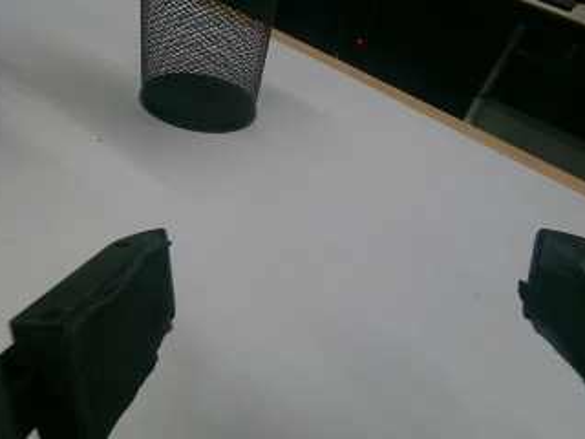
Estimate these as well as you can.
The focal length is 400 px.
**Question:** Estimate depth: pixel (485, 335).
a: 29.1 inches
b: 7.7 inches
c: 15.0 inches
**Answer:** b

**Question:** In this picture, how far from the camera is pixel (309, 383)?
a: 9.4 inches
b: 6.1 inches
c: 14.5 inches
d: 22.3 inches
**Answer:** b

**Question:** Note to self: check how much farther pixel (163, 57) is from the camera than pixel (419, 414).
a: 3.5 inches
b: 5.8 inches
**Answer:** a

